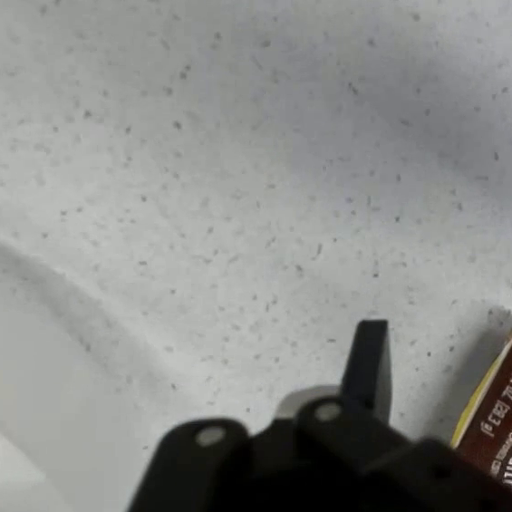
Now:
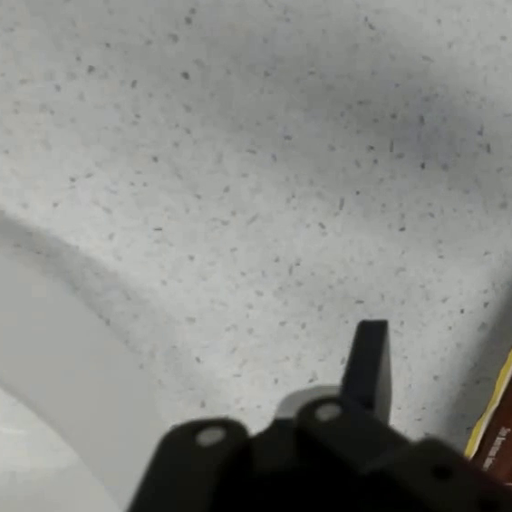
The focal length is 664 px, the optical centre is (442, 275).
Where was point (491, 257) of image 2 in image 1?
[458, 306]
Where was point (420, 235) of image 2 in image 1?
[392, 282]
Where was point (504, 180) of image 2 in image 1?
[473, 236]
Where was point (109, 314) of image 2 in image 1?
[90, 340]
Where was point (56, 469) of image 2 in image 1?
[29, 484]
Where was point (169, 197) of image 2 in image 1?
[155, 234]
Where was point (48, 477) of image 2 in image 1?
[20, 491]
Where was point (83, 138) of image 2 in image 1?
[76, 175]
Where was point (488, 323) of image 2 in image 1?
[453, 366]
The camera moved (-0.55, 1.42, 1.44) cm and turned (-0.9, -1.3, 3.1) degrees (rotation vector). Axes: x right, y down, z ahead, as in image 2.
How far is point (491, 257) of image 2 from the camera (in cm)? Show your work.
Match in image 1: (458, 306)
Lens distortion: small
Corrected for the turn = (458, 306) rotated by (0.9, 1.3, -3.1) degrees = (474, 294)
Shift in y = 294 - 257 = 37 px
Pixels from centre = 294 - 275 = 19 px
Depth = (focal length * move down - pixels from centre * move ahead) / shift = (664 * 1.42 - 19 * 1.44) / 37 = (942.88 - 27.36) / 37 = 915.52 / 37 = 24.7 cm
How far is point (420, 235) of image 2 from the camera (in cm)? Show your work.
Match in image 1: (392, 282)
Lens distortion: small
Corrected for the turn = (392, 282) rotated by (0.9, 1.3, -3.1) degrees = (407, 274)
Shift in y = 274 - 235 = 39 px
Pixels from centre = 274 - 275 = -1 px
Depth = (focal length * move down - pixels from centre * move ahead) / shift = (664 * 1.42 - (-1) * 1.44) / 39 = (942.88 - (-1.44)) / 39 = 944.32 / 39 = 24.2 cm
